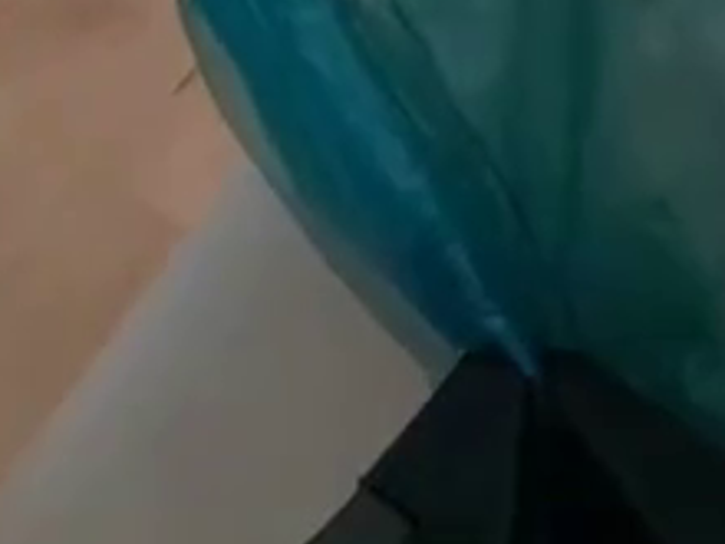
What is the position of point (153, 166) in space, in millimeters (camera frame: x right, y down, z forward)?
(-85, -44, 443)

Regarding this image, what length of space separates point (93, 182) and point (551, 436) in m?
0.349

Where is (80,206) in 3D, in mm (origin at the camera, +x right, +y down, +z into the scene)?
(-106, -25, 410)

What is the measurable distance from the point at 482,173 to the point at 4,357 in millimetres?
282

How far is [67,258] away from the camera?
0.394 meters

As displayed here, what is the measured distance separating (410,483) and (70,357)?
31.3 centimetres

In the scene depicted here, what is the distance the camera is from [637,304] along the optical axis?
0.107 metres

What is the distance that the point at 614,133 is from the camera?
104mm

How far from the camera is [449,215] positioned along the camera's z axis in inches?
4.33

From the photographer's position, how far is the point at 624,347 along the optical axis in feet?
0.361

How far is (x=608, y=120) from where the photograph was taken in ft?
0.340

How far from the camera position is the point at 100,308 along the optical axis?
0.389 metres

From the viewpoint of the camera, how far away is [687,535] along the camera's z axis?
67 mm

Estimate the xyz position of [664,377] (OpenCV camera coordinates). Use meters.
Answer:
(0.031, 0.011, 0.109)

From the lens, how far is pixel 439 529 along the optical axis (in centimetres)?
6.9
